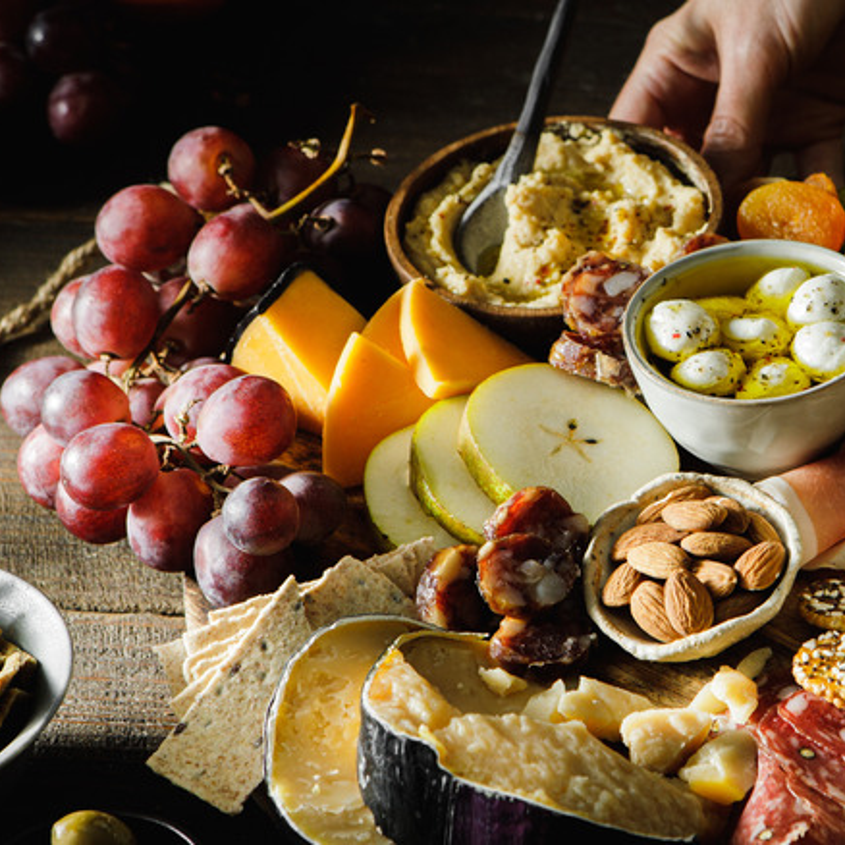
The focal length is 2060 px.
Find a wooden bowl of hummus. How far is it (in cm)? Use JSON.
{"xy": [550, 217], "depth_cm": 71.5}
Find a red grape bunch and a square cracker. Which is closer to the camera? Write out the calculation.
Red grape bunch: at (174, 379), depth: about 69.4 cm
Square cracker: at (236, 710), depth: about 58.6 cm
Depths: 58.6 < 69.4
Closer: square cracker
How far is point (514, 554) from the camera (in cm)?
60.0
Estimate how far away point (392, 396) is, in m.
0.674
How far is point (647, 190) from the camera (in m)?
0.723
